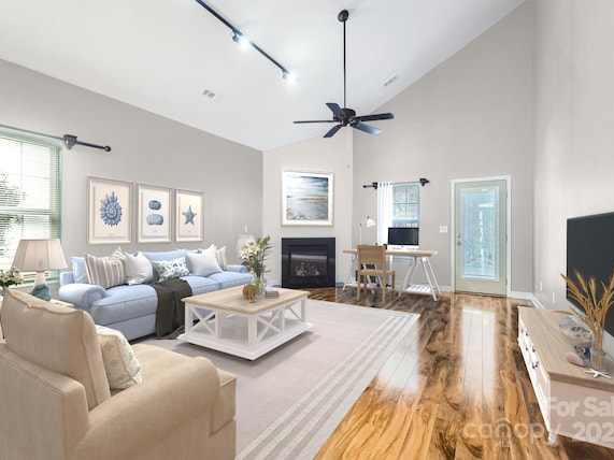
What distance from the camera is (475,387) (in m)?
2.21

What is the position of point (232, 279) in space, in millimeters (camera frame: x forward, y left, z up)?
(4306, 1063, -718)

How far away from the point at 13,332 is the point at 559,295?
454 cm

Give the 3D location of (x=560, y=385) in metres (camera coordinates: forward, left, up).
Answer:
(1.60, -1.36, -0.83)

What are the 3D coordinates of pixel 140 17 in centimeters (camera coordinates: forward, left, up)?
(291, 161, 205)

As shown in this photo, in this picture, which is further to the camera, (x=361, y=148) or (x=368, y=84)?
(x=361, y=148)

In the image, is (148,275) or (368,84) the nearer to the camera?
(148,275)

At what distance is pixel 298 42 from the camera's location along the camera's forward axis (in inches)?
153

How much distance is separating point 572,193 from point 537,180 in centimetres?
214

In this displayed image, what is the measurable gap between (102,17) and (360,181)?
4937 millimetres

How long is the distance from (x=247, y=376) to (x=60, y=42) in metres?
3.60

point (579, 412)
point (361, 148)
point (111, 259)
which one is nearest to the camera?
point (579, 412)

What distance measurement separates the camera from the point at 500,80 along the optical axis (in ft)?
17.3

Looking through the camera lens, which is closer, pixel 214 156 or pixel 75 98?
pixel 75 98

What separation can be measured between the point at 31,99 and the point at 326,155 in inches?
186

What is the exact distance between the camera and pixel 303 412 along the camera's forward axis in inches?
75.5

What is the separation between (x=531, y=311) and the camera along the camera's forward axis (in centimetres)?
277

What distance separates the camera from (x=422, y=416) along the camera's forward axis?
1873 millimetres

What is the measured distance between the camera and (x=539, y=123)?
14.7 ft

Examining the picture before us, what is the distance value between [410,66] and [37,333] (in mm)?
6154

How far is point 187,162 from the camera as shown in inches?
192

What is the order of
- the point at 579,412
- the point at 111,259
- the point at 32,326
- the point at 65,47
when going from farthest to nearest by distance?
the point at 111,259 → the point at 65,47 → the point at 579,412 → the point at 32,326

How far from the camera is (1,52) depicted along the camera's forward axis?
2.90 m
